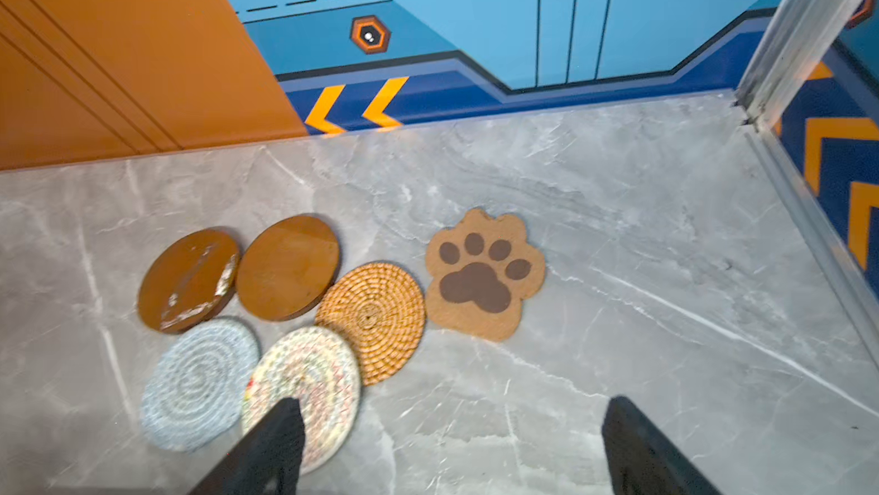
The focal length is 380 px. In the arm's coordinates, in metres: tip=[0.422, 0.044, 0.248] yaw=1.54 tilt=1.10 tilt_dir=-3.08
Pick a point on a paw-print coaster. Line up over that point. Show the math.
Paw-print coaster: at (481, 275)
Going straight down, the gripper lands at: (506, 464)
Gap right in the image ≈ -0.012 m
Gap up in the image ≈ 0.142 m
Image right, in the arm's axes = (cos(yaw), sin(yaw)) = (cos(1.54), sin(1.54)) = (0.031, 1.000)
Image up, in the arm's axes = (-sin(yaw), cos(yaw)) = (-1.000, 0.031)
Move = gap right × image right + gap up × image up = -0.012 × (0.031, 1.000) + 0.142 × (-1.000, 0.031) = (-0.142, -0.008) m
Target = tip + move = (0.422, 0.044) + (-0.142, -0.008) = (0.280, 0.036) m
Length of the move = √((-0.142)² + (-0.008)²) = 0.142 m
Lined up already (within 0.02 m)? 0.142 ≥ 0.02, so no
